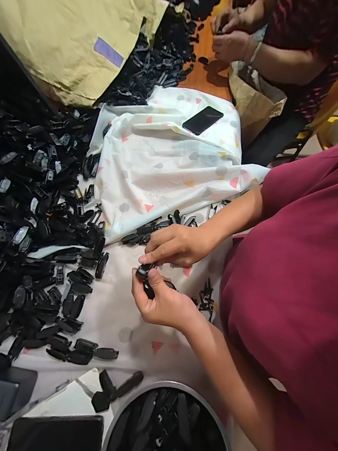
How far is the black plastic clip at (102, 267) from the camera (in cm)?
40.5
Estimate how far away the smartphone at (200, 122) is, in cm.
57.5
